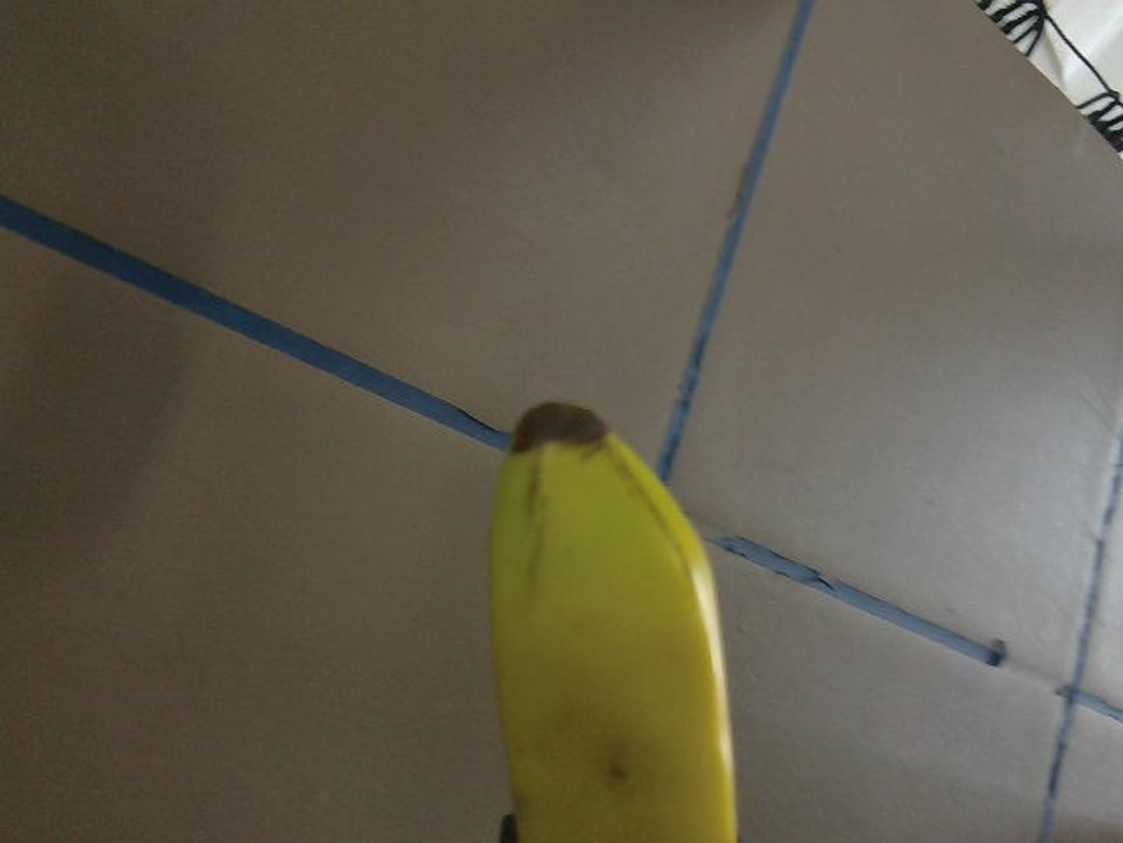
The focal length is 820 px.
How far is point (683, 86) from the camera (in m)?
0.428
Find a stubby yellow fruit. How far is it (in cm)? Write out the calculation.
Position in the image: (606, 636)
Edge pixels: (493, 636), (717, 616)
Size in pixels = √((717 − 493)² + (636 − 616)²) = 225 px
True size ≈ 3.7 cm
Distance = focal length × true size / size in pixels = 820 × 3.7 / 225 = 13.5 cm
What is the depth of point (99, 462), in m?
0.305
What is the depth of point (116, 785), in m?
0.308
